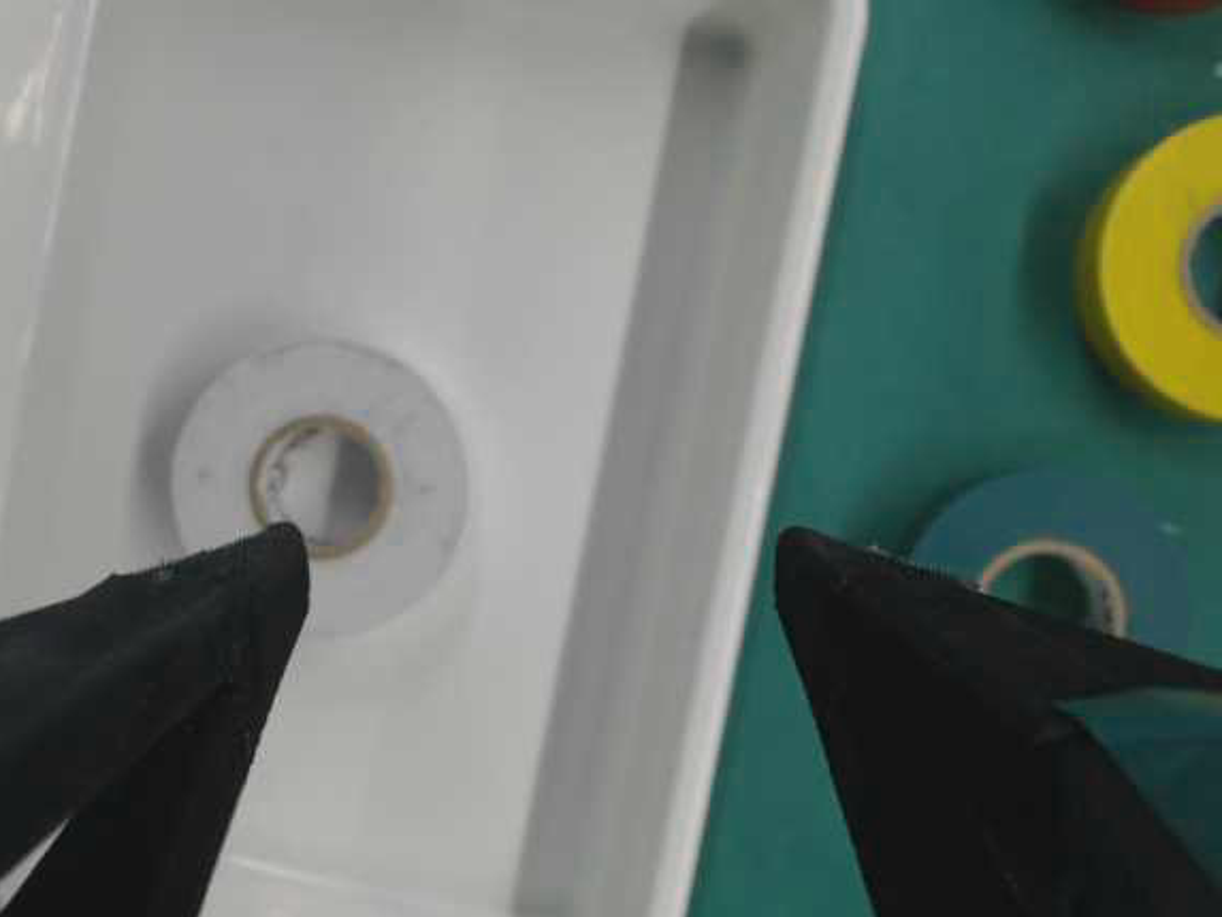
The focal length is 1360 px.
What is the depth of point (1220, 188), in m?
0.330
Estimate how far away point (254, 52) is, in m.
0.361
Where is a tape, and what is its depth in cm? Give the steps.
Location: (1152, 329)
Edges: (1149, 152), (1149, 397)
Apparent size = 397 - 152 = 245 px
Real size ≈ 6.0 cm
Distance = focal length * real size / apparent size = 1360 * 6.0 / 245 = 33.3 cm
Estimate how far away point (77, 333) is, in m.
0.364
